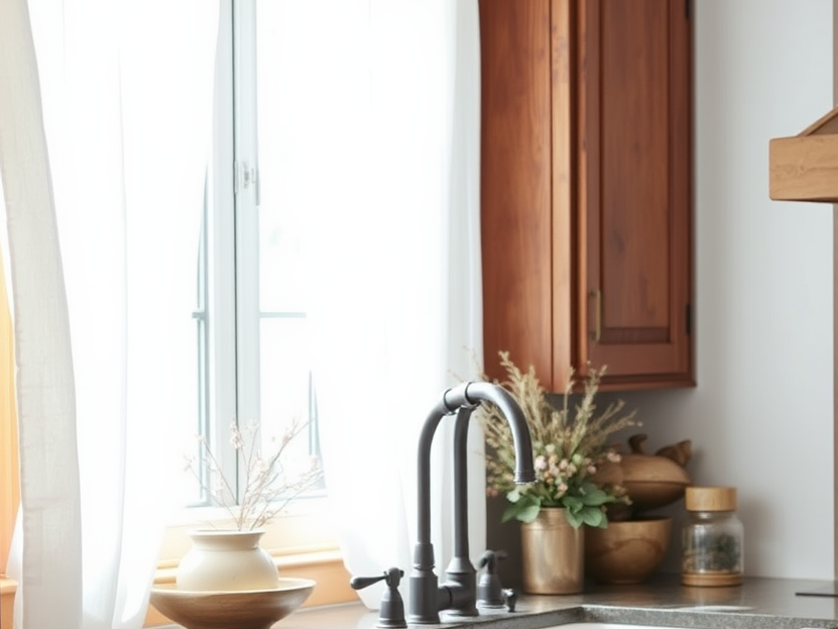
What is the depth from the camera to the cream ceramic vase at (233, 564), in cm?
334.6
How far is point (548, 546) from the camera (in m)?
3.94
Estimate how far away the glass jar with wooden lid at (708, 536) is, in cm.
404.3
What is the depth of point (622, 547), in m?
4.09
